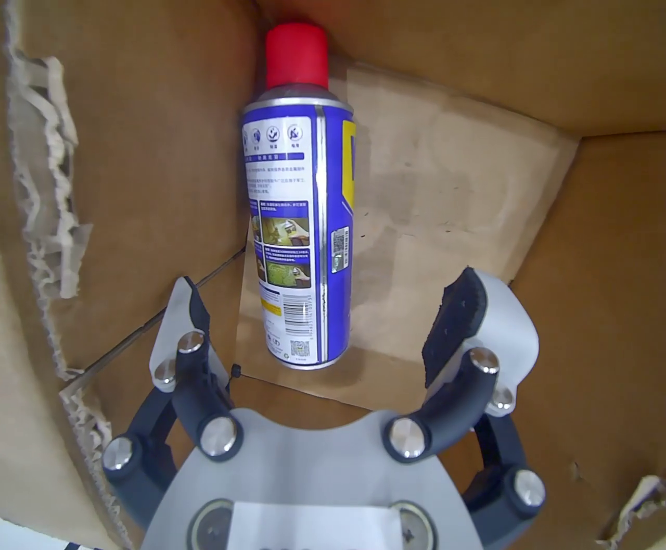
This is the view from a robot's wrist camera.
depth at the spot at (306,54)	119 mm
the can at (300,218) depth estimate	129 mm
distance camera to the spot at (356,148)	167 mm
closer one (the spot at (84,92), the spot at (213,38))	The spot at (84,92)
the spot at (120,310)-the spot at (527,251) closer to camera	The spot at (120,310)
the spot at (183,113) distance from viewpoint	101 mm
